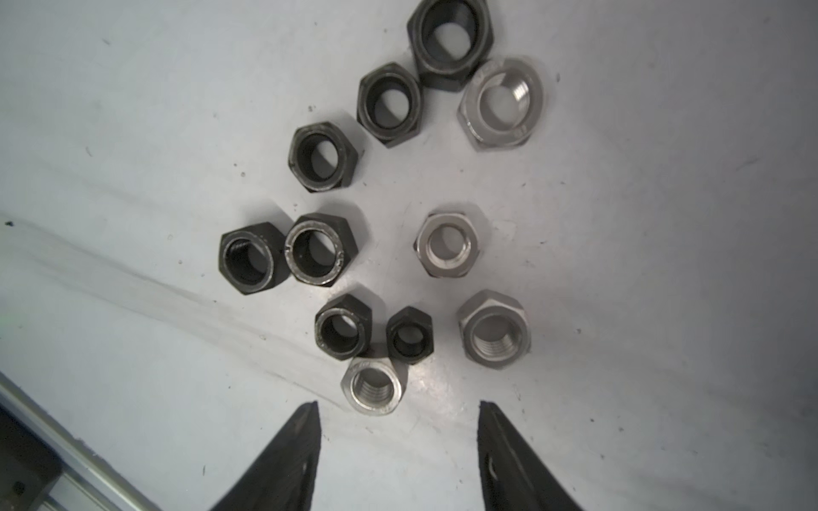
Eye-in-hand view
Query: Say the depth of the black nut at 444,73. [inches]
Result: roughly 3 inches
Query: 0.44 inches of clearance, enough for the silver nut at 495,332? Write 1 for yes and 0 for no.
Result: 0
Query: What's the as-the-crow-flies distance from the black nut at 444,73 to the silver nut at 495,332? [inches]
Result: roughly 3 inches
